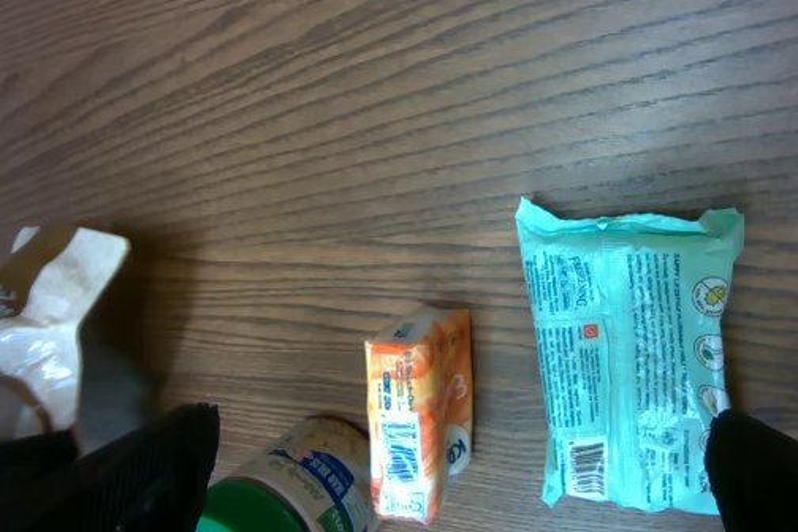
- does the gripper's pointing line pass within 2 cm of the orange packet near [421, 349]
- No
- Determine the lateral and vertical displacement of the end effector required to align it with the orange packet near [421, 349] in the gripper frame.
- Aligning the claw with the orange packet near [421, 349] in the tool frame takes 1.6 cm to the left and 4.1 cm down.
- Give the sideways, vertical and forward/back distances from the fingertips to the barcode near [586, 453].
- The barcode near [586, 453] is 4.7 cm to the right, 8.4 cm down and 7.4 cm forward.
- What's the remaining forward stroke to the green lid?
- Around 6.8 cm to go.
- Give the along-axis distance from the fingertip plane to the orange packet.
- Roughly 8.2 cm ahead of the tips.
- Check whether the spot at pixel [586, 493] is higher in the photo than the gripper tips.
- No.
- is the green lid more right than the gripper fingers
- No
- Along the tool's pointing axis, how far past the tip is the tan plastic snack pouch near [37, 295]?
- About 14.6 cm.
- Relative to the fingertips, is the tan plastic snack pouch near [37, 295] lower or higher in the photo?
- The tan plastic snack pouch near [37, 295] is higher in the photo.
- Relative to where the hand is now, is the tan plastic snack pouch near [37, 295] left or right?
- Left, I think.
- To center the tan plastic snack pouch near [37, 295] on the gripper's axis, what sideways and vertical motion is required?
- To center the tan plastic snack pouch near [37, 295] on the tool axis, the gripper moves 21.3 cm to the left and 5.7 cm down.
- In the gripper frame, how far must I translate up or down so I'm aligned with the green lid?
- Estimate: 10.5 cm down.
